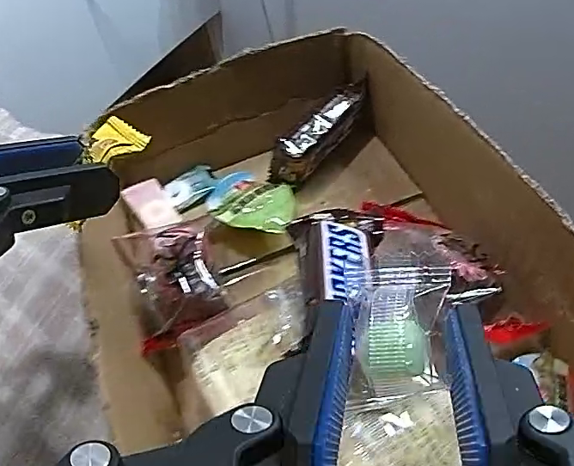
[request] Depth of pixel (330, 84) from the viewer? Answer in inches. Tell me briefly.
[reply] From where the picture was taken, pixel (330, 84) is about 12.2 in away.
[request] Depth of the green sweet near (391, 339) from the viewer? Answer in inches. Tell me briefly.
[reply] From where the picture was taken, the green sweet near (391, 339) is about 5.2 in away.
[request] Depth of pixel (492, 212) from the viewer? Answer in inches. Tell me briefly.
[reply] From where the picture was taken, pixel (492, 212) is about 8.6 in away.
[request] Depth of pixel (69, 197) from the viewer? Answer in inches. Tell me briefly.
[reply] From where the picture was taken, pixel (69, 197) is about 6.6 in away.
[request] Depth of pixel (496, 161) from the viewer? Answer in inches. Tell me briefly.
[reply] From where the picture was taken, pixel (496, 161) is about 8.1 in away.
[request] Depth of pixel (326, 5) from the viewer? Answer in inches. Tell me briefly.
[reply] From where the picture was taken, pixel (326, 5) is about 25.7 in away.
